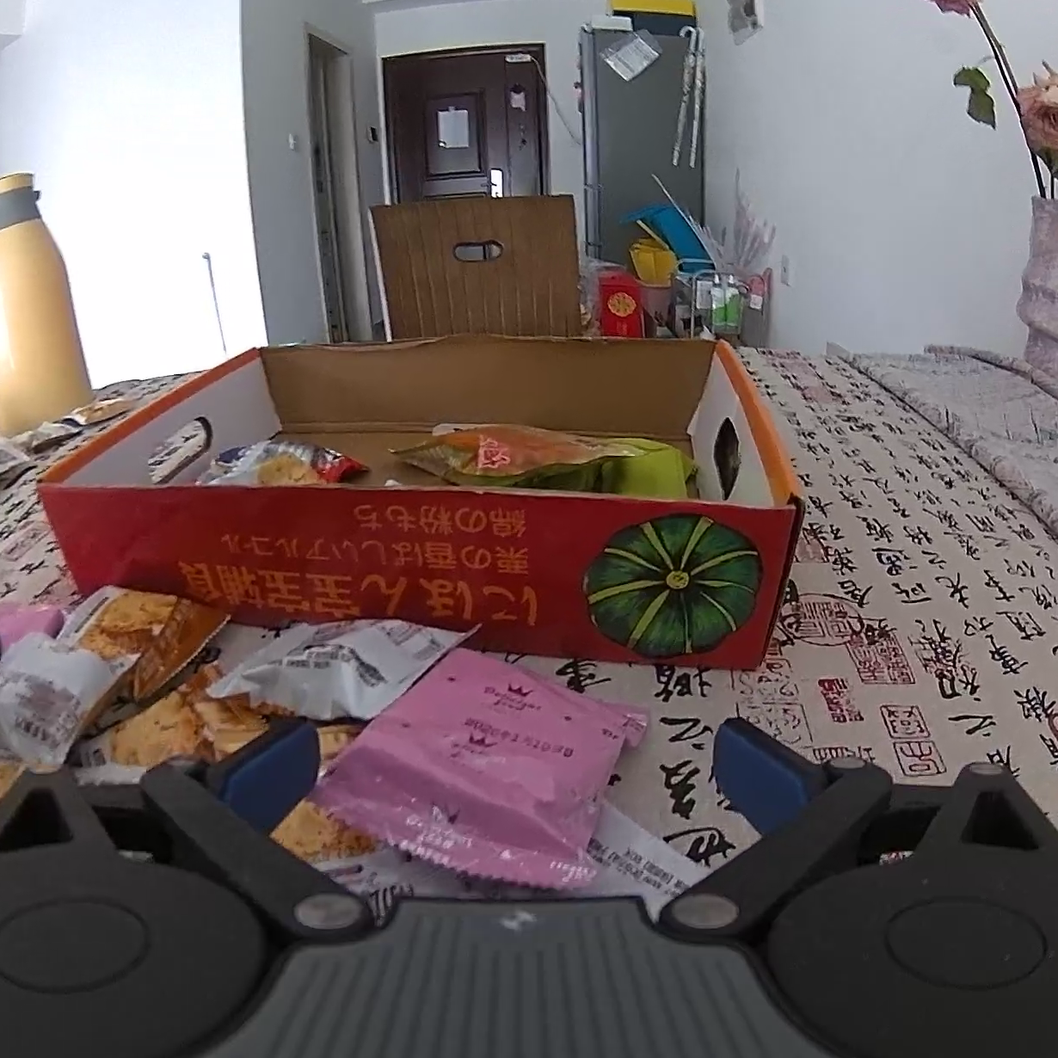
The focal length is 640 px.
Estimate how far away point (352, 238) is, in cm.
342.5
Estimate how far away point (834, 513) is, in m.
0.32
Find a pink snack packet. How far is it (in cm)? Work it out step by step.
Position in the image: (486, 769)
Edges: (366, 727), (600, 808)
Apparent size = √((600 − 366)² + (808 − 727)²) = 248 px
True size ≈ 6.2 cm
Depth = focal length × true size ÷ apparent size = 640 × 6.2 ÷ 248 = 16.0 cm
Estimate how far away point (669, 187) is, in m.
2.47
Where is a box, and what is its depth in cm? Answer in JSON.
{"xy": [572, 575], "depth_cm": 20.9}
